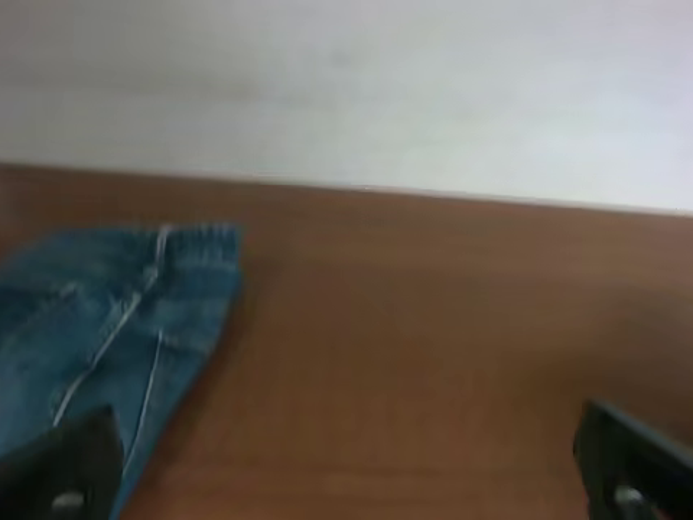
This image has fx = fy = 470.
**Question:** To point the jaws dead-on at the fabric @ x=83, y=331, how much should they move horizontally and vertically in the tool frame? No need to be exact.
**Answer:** Shift 203 mm left and 130 mm down.

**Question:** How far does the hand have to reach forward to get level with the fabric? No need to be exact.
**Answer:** 220 mm forward.

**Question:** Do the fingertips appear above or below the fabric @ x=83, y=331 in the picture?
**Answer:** In the picture, the fingertips are below the fabric @ x=83, y=331.

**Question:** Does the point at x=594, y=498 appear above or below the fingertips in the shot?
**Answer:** In the shot, the point at x=594, y=498 is below the fingertips.

